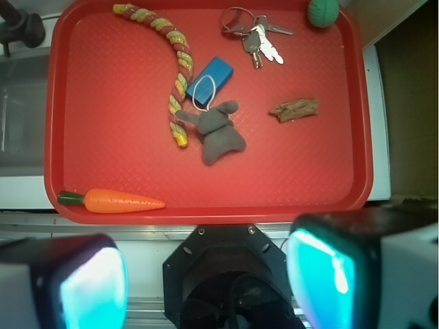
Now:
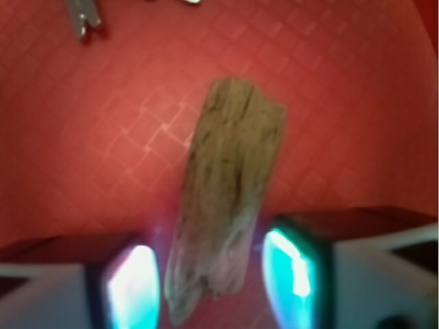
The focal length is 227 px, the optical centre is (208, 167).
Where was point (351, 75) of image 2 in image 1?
[317, 84]
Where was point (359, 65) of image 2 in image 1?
[319, 81]
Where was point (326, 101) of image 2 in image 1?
[310, 89]
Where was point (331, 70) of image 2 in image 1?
[312, 82]
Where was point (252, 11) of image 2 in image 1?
[294, 67]
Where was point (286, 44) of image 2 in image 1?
[301, 75]
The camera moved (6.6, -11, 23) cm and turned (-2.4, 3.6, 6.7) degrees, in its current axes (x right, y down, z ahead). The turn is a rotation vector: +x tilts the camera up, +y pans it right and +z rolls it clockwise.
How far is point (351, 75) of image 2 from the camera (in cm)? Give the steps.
Match in image 1: (317, 84)
Lens distortion: too large to triangulate
Estimated depth ~ 7.1 cm
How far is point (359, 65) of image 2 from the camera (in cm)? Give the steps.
Match in image 1: (319, 81)
Lens distortion: too large to triangulate
Estimated depth ~ 7.2 cm
